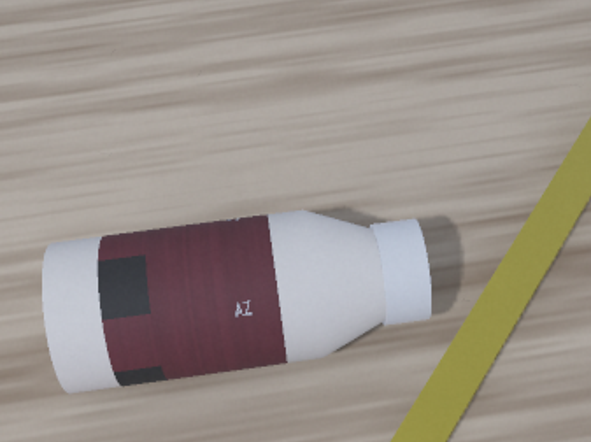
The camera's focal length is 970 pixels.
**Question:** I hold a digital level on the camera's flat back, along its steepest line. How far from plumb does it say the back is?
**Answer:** 61°

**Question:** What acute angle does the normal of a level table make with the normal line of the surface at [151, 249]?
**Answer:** 20°

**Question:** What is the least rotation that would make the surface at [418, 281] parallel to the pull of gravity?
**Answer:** 51°

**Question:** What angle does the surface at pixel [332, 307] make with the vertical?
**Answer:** 39°

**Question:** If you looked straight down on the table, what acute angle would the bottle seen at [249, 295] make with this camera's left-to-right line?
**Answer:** 7°

